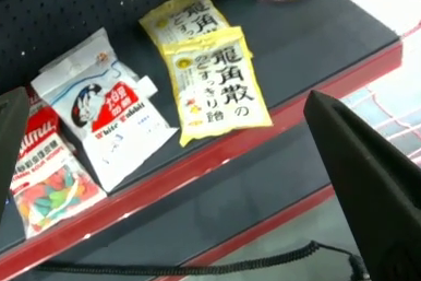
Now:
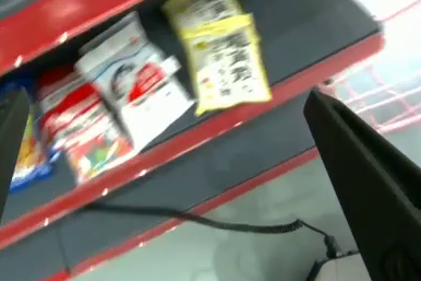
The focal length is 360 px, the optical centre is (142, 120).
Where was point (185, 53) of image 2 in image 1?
[165, 71]
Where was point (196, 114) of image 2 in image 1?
[181, 144]
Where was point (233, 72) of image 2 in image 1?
[225, 92]
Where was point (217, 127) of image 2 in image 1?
[208, 160]
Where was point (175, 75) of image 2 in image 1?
[151, 98]
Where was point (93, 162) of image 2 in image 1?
[47, 208]
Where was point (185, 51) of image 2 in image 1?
[165, 70]
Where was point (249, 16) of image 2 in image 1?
[239, 30]
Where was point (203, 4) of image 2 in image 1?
[185, 18]
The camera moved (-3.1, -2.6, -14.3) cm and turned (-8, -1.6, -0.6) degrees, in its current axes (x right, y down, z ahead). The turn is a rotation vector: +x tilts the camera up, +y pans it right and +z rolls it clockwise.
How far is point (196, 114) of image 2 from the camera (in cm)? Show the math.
Match in image 1: (181, 144)
Lens distortion: small
Without the rotation = (181, 144) rotated by (8, 1.6, 0.6) degrees = (191, 94)
Disparity in y = 94 - 114 = -20 px
Pixels from centre = 94 - 120 = -26 px
Depth = (focal length · move down - pixels from centre · move ahead) / disparity = (360 · (-2.6) - (-26) · (-14.3)) / (-20) = (-936 - 371.8) / (-20) = -1307.8 / (-20) = 65.4 cm
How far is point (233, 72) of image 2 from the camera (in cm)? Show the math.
Match in image 1: (225, 92)
Lens distortion: small
Without the rotation = (225, 92) rotated by (8, 1.6, 0.6) degrees = (238, 41)
Disparity in y = 41 - 72 = -31 px
Pixels from centre = 41 - 120 = -79 px
Depth = (focal length · move down - pixels from centre · move ahead) / disparity = (360 · (-2.6) - (-79) · (-14.3)) / (-31) = (-936 - 1129.7) / (-31) = -2065.7 / (-31) = 66.6 cm
